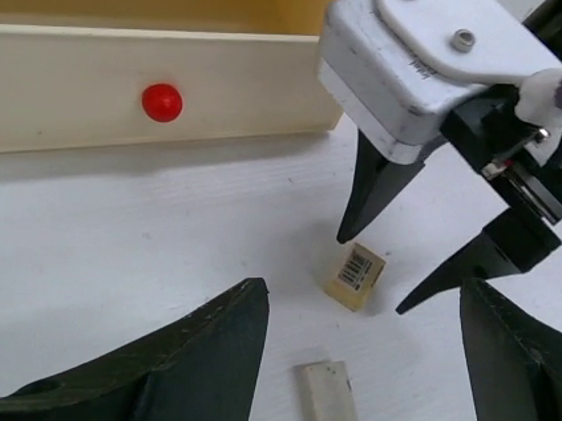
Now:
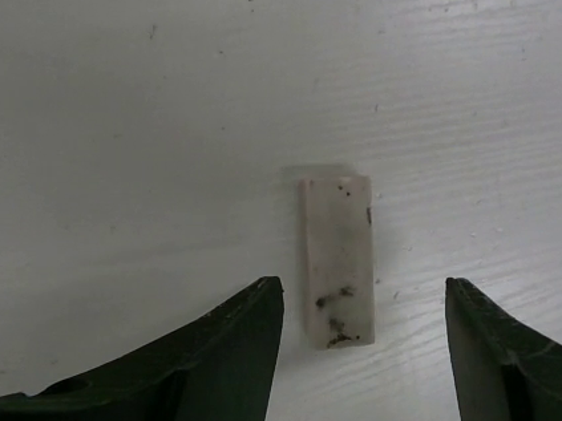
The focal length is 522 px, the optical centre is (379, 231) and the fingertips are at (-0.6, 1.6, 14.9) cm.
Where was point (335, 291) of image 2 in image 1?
out of view
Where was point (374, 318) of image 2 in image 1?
out of view
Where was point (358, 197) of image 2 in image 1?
[340, 374]
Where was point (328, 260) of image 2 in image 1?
[330, 416]
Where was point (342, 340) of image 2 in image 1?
out of view
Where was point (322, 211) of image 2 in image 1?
[320, 385]
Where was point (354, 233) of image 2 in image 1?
[342, 396]
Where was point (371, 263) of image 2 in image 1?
[357, 419]
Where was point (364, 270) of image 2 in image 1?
out of view
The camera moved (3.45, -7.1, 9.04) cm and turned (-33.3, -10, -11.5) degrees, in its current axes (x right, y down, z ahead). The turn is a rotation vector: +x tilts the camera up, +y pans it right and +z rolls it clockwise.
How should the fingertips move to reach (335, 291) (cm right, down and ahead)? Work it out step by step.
Match in image 1: out of view, so can't triangulate
Estimated depth: about 16.1 cm
Right of the camera = (x - centre x) * depth / focal length = (335 - 379) * 16.1 / 522 = -1.4 cm
Down from the camera = (y - centre y) * depth / focal length = (291 - 231) * 16.1 / 522 = 1.9 cm
From the fingertips = (right, down, depth) - fingertips = (-1.4, 1.9, 16.1) - (-0.6, 1.6, 14.9) = (-0.8, 0.3, 1.2) cm
Would the fingertips close on that exact spot? maybe
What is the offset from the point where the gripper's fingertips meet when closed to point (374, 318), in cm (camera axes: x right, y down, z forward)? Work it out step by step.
Match in image 1: out of view, so can't triangulate
Estimated depth: about 16.5 cm
Right of the camera = (x - centre x) * depth / focal length = (374 - 379) * 16.5 / 522 = -0.2 cm
Down from the camera = (y - centre y) * depth / focal length = (318 - 231) * 16.5 / 522 = 2.8 cm
From the fingertips = (right, down, depth) - fingertips = (-0.2, 2.8, 16.5) - (-0.6, 1.6, 14.9) = (0.4, 1.2, 1.6) cm
Would the fingertips close on that exact spot? no
